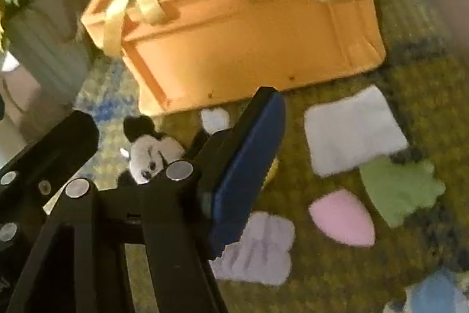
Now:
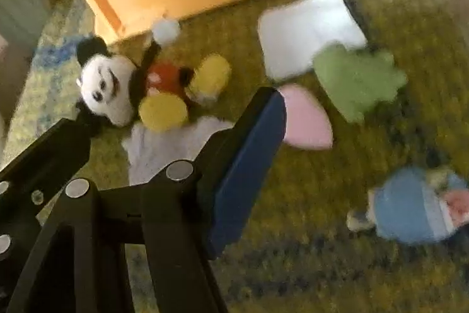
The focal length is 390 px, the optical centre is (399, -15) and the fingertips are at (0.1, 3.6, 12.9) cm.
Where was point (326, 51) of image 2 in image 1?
[371, 159]
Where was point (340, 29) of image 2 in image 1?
[383, 132]
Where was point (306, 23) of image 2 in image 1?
[350, 122]
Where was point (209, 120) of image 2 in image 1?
[259, 215]
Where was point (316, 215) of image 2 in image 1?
[356, 302]
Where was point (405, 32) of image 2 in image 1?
[443, 138]
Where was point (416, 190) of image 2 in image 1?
[448, 291]
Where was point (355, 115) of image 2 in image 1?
[396, 219]
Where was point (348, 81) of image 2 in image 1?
[391, 188]
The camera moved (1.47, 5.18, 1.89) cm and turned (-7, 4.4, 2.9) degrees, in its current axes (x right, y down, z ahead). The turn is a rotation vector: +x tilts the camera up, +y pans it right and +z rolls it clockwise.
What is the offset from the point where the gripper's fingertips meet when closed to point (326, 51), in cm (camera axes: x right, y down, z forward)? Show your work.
In image 1: (371, 159)
Lens distortion: too large to triangulate
Estimated depth ≈ 23.9 cm
Right of the camera = (x − centre x) × depth / focal length = (326 − 399) × 23.9 / 390 = -4.5 cm
Down from the camera = (y − centre y) × depth / focal length = (51 − (-15)) × 23.9 / 390 = 4.0 cm
Offset = (right, down, depth) − fingertips = (-4.5, 4.0, 23.9) − (0.1, 3.6, 12.9) = (-4.6, 0.4, 11.0) cm
Between the fingers? no
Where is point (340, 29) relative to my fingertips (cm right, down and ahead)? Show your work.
In image 1: (383, 132)
Lens distortion: too large to triangulate
Estimated depth ≈ 30.9 cm
Right of the camera ≈ -4.8 cm
Down from the camera ≈ 3.6 cm
Offset = (right, down, depth) − fingertips = (-4.8, 3.6, 30.9) − (0.1, 3.6, 12.9) = (-4.9, 0.0, 18.0) cm
Between the fingers? no
